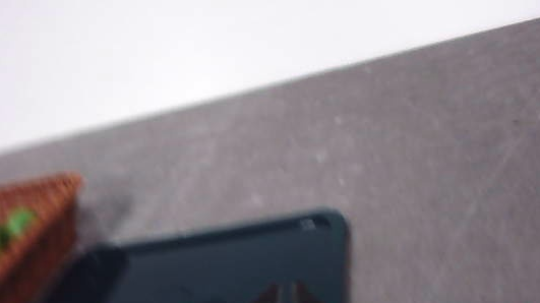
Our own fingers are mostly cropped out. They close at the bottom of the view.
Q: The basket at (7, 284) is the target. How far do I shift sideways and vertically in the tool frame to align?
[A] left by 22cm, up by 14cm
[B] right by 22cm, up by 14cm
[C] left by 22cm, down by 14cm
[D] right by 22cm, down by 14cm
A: C
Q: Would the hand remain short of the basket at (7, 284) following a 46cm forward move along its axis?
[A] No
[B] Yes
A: A
